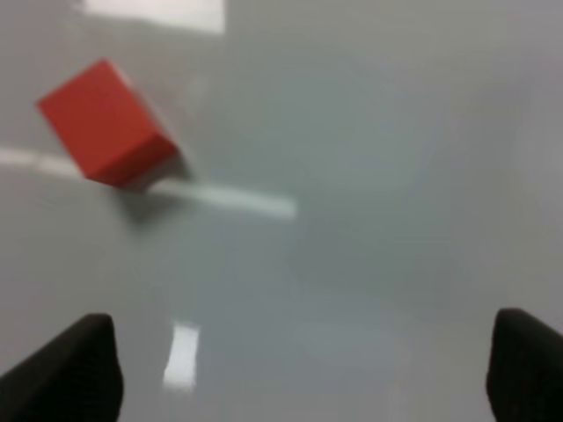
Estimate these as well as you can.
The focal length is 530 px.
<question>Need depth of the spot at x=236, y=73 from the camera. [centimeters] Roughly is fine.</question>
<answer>about 33 centimeters</answer>
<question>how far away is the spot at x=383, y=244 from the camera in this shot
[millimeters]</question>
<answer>about 322 millimeters</answer>
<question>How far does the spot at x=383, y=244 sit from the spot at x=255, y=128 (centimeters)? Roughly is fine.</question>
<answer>about 10 centimeters</answer>
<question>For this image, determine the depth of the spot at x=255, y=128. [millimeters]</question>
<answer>about 325 millimeters</answer>
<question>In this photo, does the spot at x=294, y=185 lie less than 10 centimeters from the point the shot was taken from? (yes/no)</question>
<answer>no</answer>
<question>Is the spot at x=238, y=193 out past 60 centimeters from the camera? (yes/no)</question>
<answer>no</answer>
